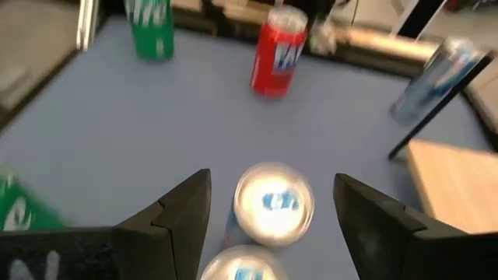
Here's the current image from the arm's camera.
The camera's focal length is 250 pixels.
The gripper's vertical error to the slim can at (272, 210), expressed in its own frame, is 4 cm down.
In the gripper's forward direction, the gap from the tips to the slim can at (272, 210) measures 4 cm.
